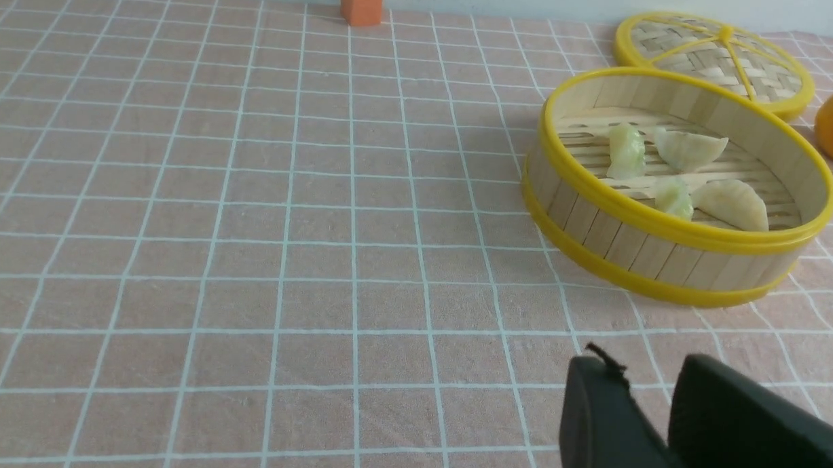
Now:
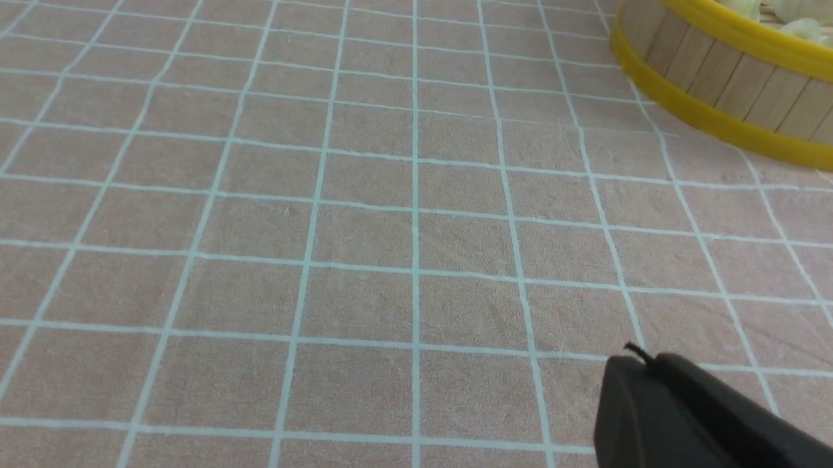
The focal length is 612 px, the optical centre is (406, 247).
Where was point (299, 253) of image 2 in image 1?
[257, 444]
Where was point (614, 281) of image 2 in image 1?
[521, 441]
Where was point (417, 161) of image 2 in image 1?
[357, 334]
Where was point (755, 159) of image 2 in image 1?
[640, 301]
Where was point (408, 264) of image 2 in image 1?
[350, 445]
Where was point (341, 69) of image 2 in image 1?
[289, 240]
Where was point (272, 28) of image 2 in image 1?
[226, 202]
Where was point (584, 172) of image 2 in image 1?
[498, 330]
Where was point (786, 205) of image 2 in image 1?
[664, 347]
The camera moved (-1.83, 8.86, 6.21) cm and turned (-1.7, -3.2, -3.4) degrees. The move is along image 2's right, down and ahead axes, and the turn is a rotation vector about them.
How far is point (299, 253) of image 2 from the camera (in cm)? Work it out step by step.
Match in image 1: (257, 444)
Lens distortion: small
With the camera's turn undone = (257, 444) rotated by (1.7, 3.2, 3.4) degrees = (283, 414)
Parallax in y = 414 - 253 = 161 px
Pixels from centre = 414 - 247 = 167 px
Depth = (focal length * move down - pixels from centre * move ahead) / parallax = (612 * 8.86 - 167 * 6.21) / 161 = (5422.32 - 1037.07) / 161 = 4385.25 / 161 = 27.2 cm
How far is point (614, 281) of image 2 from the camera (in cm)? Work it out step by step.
Match in image 1: (521, 441)
Lens distortion: small
With the camera's turn undone = (521, 441) rotated by (1.7, 3.2, 3.4) degrees = (544, 431)
Parallax in y = 431 - 281 = 150 px
Pixels from centre = 431 - 247 = 184 px
Depth = (focal length * move down - pixels from centre * move ahead) / parallax = (612 * 8.86 - 184 * 6.21) / 150 = (5422.32 - 1142.64) / 150 = 4279.68 / 150 = 28.5 cm
